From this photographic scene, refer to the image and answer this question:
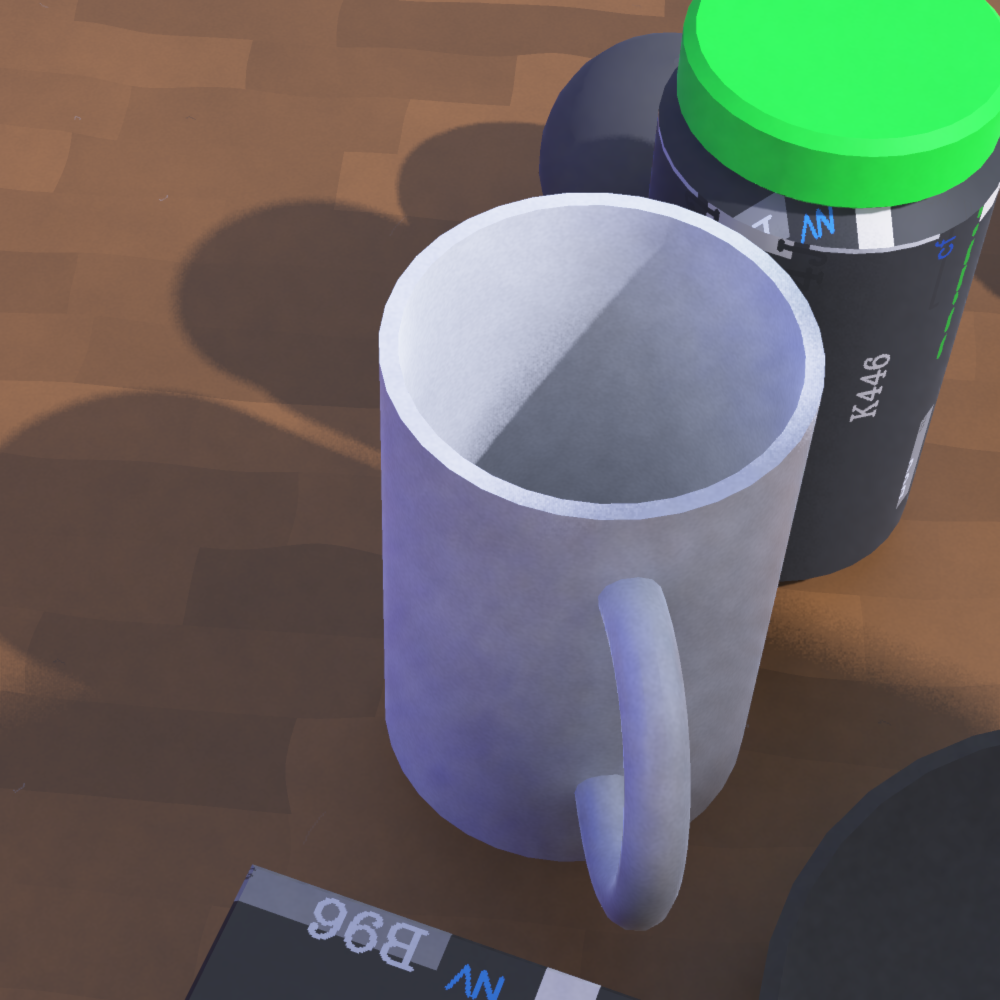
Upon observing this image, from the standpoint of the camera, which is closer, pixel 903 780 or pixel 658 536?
pixel 658 536

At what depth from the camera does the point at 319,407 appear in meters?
0.45

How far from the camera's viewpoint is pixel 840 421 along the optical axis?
37.8cm

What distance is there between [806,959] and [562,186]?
17.8cm

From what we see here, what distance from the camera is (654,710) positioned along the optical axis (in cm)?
30.1

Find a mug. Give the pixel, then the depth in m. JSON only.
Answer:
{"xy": [536, 587], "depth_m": 0.317}

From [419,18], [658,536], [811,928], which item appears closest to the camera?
[658,536]

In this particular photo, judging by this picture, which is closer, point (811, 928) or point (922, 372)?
point (811, 928)

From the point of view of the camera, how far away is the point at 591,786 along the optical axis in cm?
35.7

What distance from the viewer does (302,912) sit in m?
0.30

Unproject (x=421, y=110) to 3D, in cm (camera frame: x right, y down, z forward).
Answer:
(-1.9, -9.5, 51.0)

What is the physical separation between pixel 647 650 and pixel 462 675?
2.00 inches

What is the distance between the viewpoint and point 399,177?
49.4 centimetres

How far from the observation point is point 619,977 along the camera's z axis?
0.37 metres

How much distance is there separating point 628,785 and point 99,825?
0.399 ft

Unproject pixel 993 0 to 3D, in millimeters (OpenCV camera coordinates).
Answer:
(129, -131, 545)

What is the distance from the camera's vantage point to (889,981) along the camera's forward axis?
0.36m

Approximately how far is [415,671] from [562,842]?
0.04m
